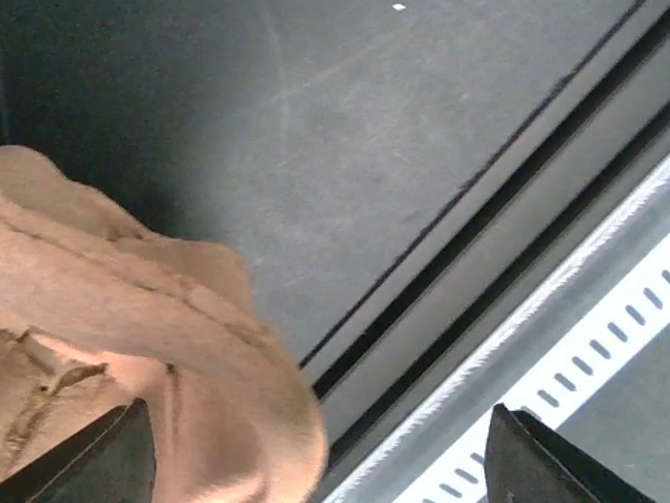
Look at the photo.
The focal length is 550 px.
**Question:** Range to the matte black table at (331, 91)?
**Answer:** About 186mm

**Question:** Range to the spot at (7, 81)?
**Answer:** About 162mm

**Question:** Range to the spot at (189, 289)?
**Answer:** About 77mm

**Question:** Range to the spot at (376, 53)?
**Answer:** About 184mm

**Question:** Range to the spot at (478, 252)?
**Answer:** About 223mm

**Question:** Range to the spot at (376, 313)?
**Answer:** About 225mm

